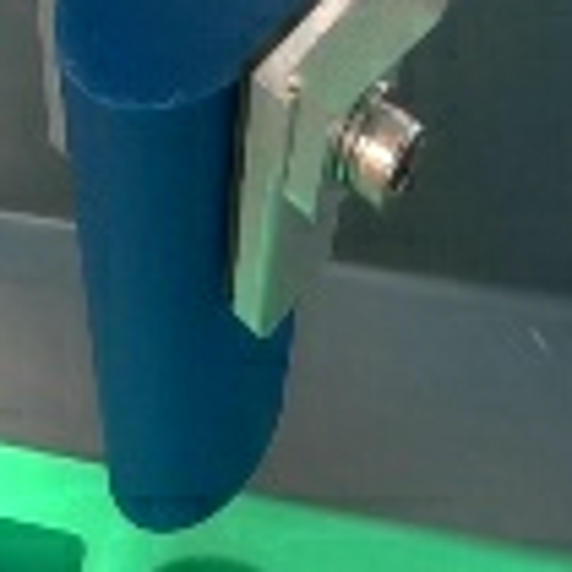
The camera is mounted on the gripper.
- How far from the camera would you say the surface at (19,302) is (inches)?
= 14.4
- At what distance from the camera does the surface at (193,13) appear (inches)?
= 4.6
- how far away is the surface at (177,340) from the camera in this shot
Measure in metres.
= 0.142
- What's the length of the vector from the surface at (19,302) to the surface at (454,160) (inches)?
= 7.5
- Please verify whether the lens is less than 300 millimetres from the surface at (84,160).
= Yep
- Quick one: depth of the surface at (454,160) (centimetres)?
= 36.7
